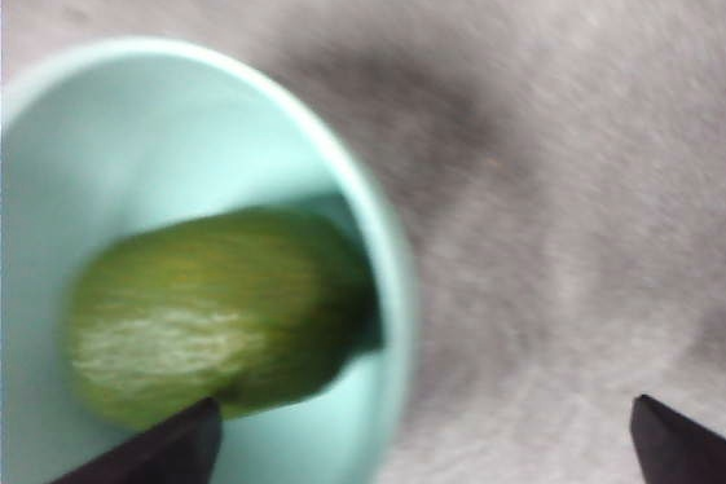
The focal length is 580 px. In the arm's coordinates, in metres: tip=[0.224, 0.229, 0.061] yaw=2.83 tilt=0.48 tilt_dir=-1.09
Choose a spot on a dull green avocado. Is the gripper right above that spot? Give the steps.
Dull green avocado: at (240, 308)
Going straight down, the gripper lands at: (473, 380)
Error right in the image: about -0.035 m
Error up in the image: about 0.022 m
Image right, in the arm's axes = (cos(yaw), sin(yaw)) = (cos(2.83), sin(2.83)) = (-0.952, 0.307)
Image up, in the arm's axes = (-sin(yaw), cos(yaw)) = (-0.307, -0.952)
Move = error right * image right + error up * image up = -0.035 * (-0.952, 0.307) + 0.022 * (-0.307, -0.952) = (0.027, -0.032) m
New position = tip + move = (0.224, 0.229) + (0.027, -0.032) = (0.251, 0.197) m
Distance to move = sqrt(0.027^2 + (-0.032)^2) = 0.042 m
Lined up (within 0.02 m)? 0.042 >= 0.02, so no
